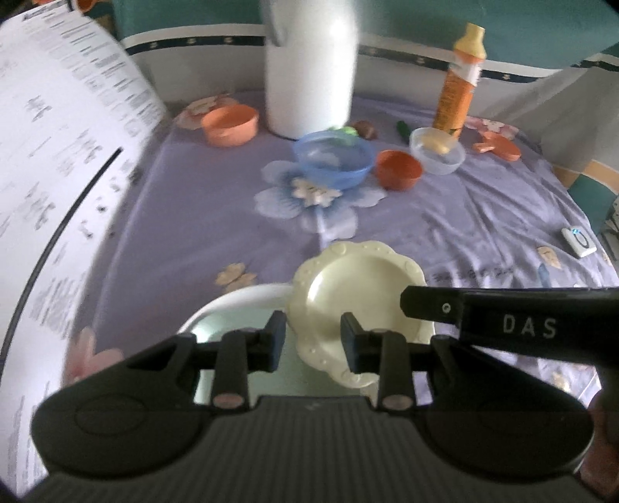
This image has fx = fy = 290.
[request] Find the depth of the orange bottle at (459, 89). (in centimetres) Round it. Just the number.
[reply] 37
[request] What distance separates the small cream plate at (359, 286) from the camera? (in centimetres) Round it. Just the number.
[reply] 18
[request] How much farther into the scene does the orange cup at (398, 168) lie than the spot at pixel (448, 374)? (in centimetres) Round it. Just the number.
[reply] 32
